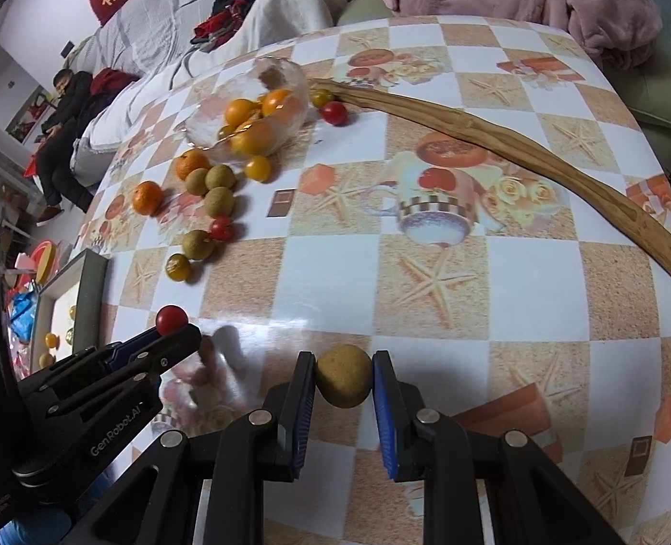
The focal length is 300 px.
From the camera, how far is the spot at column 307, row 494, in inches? Depth: 5.3 in.
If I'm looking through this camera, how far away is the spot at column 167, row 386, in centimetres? That's 19.1 cm.
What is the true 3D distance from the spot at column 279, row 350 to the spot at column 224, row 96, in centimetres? approx 26.4 cm
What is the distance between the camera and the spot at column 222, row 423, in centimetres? Estimated at 16.7 cm.
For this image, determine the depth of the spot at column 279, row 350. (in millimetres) Depth: 174 mm.
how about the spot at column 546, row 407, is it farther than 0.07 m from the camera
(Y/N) Y.
